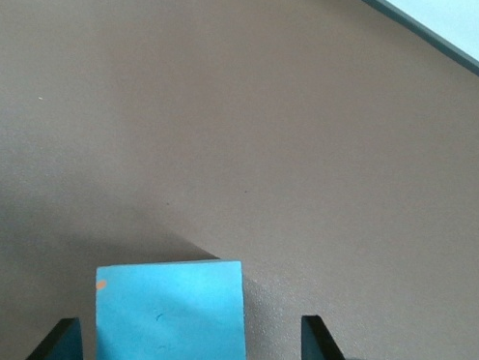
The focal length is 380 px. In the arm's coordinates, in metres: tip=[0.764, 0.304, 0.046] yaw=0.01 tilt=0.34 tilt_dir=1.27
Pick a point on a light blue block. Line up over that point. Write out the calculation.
Light blue block: pixel (170, 318)
Going straight down, the gripper lands at: (191, 321)
Gap right in the image ≈ -0.010 m
Gap up in the image ≈ 0.003 m
Image right, in the arm's axes = (cos(yaw), sin(yaw)) = (cos(0.01), sin(0.01)) = (1.000, 0.010)
Image up, in the arm's axes = (-sin(yaw), cos(yaw)) = (-0.010, 1.000)
Move = gap right × image right + gap up × image up = -0.010 × (1.000, 0.010) + 0.003 × (-0.010, 1.000) = (-0.010, 0.003) m
Goal = tip + move = (0.764, 0.304) + (-0.010, 0.003) = (0.754, 0.307) m
Length of the move = √((-0.010)² + 0.003²) = 0.010 m
Lined up already (within 0.02 m)? 0.010 < 0.02, so yes
